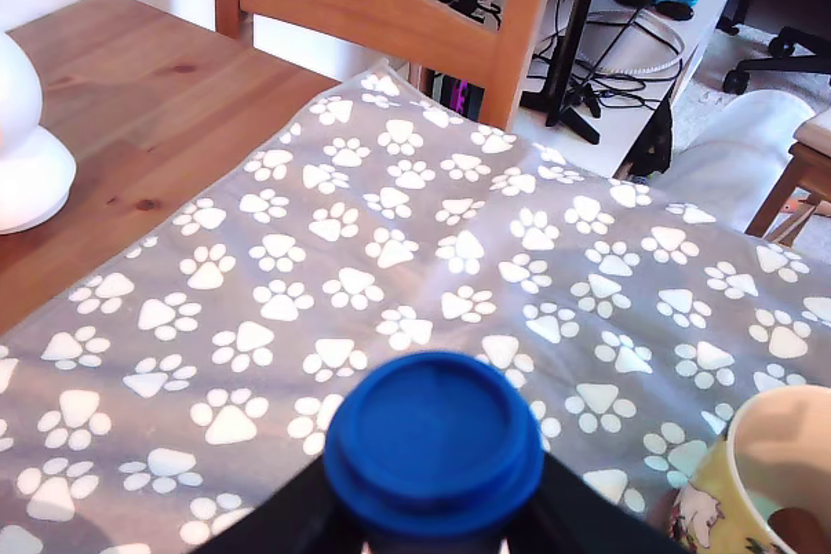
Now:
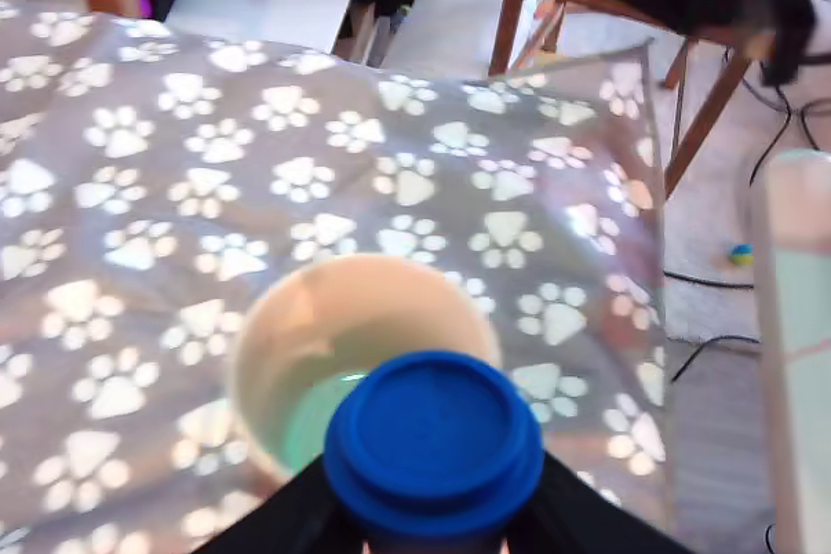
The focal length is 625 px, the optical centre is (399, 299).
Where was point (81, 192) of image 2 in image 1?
[505, 268]
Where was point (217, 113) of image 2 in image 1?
[609, 235]
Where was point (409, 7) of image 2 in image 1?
[661, 174]
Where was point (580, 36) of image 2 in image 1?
[821, 239]
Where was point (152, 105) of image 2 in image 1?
[560, 216]
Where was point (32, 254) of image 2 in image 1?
[468, 304]
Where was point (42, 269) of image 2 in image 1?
[476, 318]
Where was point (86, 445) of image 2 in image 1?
hidden
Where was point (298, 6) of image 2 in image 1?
[579, 151]
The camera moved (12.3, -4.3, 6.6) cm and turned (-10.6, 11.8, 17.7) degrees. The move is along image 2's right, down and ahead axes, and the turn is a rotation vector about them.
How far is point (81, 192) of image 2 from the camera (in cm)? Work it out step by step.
Match in image 1: (505, 268)
Lens distortion: small
With the camera's turn undone = (505, 268) rotated by (10.6, -11.8, -17.7) degrees = (345, 140)
Parallax in x = 345 − 81 = 264 px
Pixels from centre = 345 − 399 = -54 px
Depth = (focal length × move right − pixels from centre × move ahead) ÷ parallax = (625 × 12.3 − (-54) × 6.6) ÷ 264 = (7687.5 − (-356.4)) ÷ 264 = 8043.9 ÷ 264 = 30.5 cm
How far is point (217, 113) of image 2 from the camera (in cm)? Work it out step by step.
Match in image 1: (609, 235)
Lens distortion: small
With the camera's turn undone = (609, 235) rotated by (10.6, -11.8, -17.7) degrees = (434, 79)
Parallax in x = 434 − 217 = 217 px
Pixels from centre = 434 − 399 = 35 px
Depth = (focal length × move right − pixels from centre × move ahead) ÷ parallax = (625 × 12.3 − 35 × 6.6) ÷ 217 = (7687.5 − 231) ÷ 217 = 7456.5 ÷ 217 = 34.4 cm
